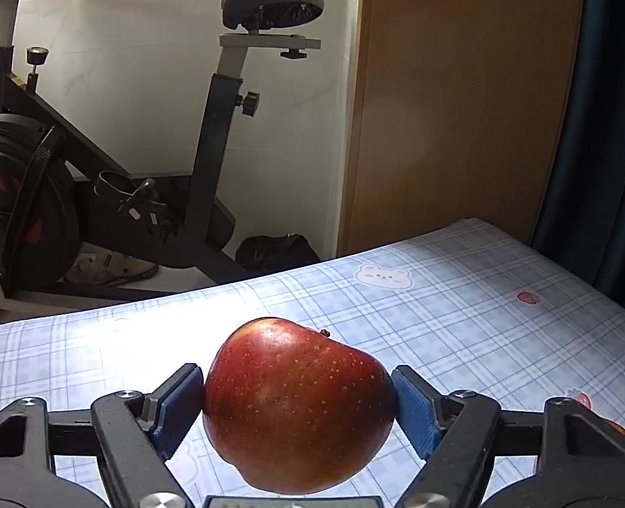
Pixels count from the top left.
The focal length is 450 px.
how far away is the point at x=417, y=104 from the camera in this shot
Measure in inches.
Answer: Its depth is about 22.9 in.
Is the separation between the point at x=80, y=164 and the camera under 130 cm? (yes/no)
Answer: yes
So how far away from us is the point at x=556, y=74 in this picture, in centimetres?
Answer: Depth: 54.7 cm.
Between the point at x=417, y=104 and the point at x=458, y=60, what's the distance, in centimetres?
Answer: roughly 8.7 cm
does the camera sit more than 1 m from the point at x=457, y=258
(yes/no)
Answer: no
